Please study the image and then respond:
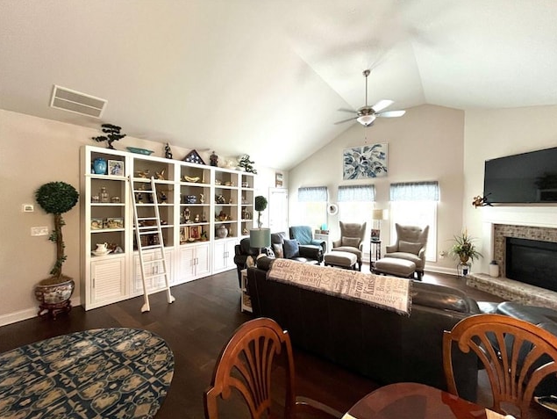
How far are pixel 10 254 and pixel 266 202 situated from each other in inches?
180

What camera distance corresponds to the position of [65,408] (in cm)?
171

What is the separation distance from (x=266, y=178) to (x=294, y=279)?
5.02 m

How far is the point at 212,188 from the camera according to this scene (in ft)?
16.2

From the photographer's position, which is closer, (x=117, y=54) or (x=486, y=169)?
(x=117, y=54)

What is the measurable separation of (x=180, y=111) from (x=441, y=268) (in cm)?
627

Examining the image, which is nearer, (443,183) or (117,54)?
(117,54)

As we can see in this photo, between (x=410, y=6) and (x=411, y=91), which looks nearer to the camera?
(x=410, y=6)

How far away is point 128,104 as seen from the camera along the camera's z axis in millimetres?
3335

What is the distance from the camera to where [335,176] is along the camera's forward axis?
6767mm

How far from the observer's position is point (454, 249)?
472 centimetres

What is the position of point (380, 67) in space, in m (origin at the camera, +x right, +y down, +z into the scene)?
(1.70, -2.37, 3.83)

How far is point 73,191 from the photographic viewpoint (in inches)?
123

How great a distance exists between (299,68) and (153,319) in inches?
175

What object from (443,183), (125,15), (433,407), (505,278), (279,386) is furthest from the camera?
(443,183)

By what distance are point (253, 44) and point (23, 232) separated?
3934mm

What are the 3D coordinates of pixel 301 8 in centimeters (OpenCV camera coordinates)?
(27, -236, 269)

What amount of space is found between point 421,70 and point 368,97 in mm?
1232

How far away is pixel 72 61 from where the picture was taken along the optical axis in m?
2.58

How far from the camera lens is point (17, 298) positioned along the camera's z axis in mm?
2927

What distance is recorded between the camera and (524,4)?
197 centimetres

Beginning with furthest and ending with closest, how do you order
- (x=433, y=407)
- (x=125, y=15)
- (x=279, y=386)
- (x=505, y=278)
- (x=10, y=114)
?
(x=505, y=278), (x=10, y=114), (x=125, y=15), (x=279, y=386), (x=433, y=407)

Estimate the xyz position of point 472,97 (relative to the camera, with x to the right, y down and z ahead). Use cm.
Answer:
(337, -195, 399)
